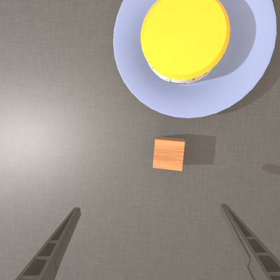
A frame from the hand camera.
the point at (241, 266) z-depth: 0.249 m
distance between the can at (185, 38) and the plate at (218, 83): 0.062 m
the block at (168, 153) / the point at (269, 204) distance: 0.133 m
